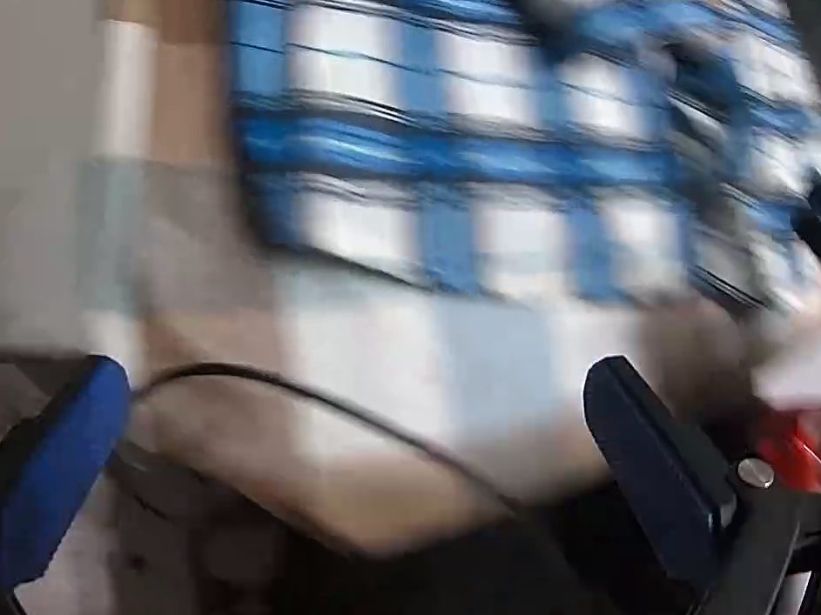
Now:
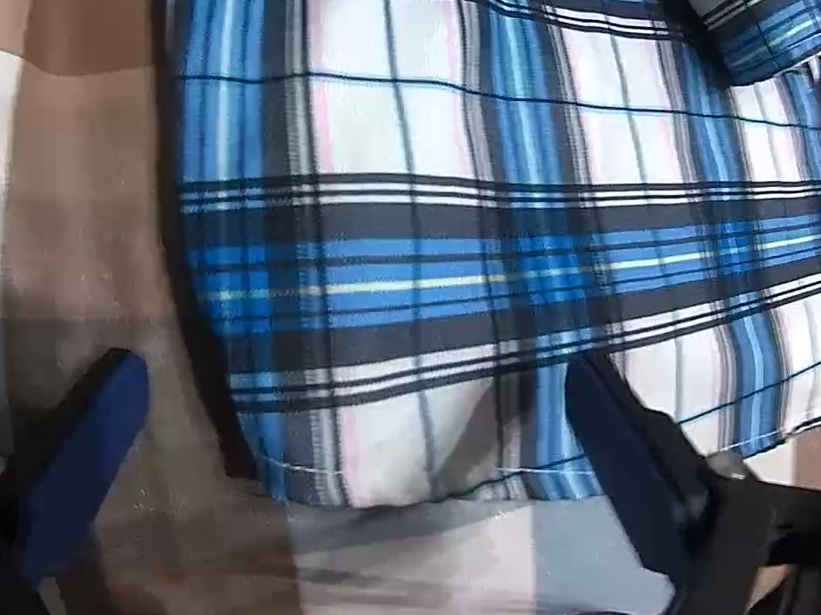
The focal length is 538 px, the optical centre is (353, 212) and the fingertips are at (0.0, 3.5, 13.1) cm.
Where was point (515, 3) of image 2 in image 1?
[421, 19]
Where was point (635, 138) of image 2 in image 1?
[494, 96]
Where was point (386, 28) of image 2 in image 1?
[340, 28]
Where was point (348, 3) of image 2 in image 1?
[320, 14]
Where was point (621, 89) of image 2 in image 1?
[485, 68]
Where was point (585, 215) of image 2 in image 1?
[457, 134]
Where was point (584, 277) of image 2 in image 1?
[455, 167]
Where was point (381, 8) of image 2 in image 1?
[338, 18]
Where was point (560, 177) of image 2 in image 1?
[442, 111]
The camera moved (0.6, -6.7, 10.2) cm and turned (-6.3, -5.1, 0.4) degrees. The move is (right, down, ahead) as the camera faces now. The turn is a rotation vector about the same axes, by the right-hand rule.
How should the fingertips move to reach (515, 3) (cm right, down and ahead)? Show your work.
Same point in image 1: (421, 19)
Lens distortion: large, but it has little effect on this depth
Corrected for the turn = (421, 19) rotated by (6.3, 5.1, -0.4) degrees = (473, -55)
Shift in y = -55 - 3 = -58 px
Pixels from centre = -55 - 212 = -267 px
Depth = (focal length * move down - pixels from centre * move ahead) / shift = (538 * (-6.7) - (-267) * 10.2) / (-58) = (-3604.6 - (-2723.4)) / (-58) = -881.2 / (-58) = 15.2 cm
Right of the camera ~ 5.0 cm
Down from the camera ~ -6.5 cm
Offset = (right, down, depth) - fingertips = (5.0, -6.5, 15.2) - (0.0, 3.5, 13.1) = (5.0, -10.0, 2.1) cm
Between the fingers? no
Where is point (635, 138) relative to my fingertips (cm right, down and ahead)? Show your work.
Same point in image 1: (494, 96)
Lens distortion: large, but it has little effect on this depth
Corrected for the turn = (494, 96) rotated by (6.3, 5.1, -0.4) degrees = (551, 27)
Shift in y = 27 - 138 = -111 px
Pixels from centre = 27 - 212 = -185 px
Depth = (focal length * move down - pixels from centre * move ahead) / shift = (538 * (-6.7) - (-185) * 10.2) / (-111) = (-3604.6 - (-1887)) / (-111) = -1717.6 / (-111) = 15.5 cm
Right of the camera ~ 9.1 cm
Down from the camera ~ -2.4 cm
Offset = (right, down, depth) - fingertips = (9.1, -2.4, 15.5) - (0.0, 3.5, 13.1) = (9.1, -5.9, 2.4) cm
Between the fingers? no
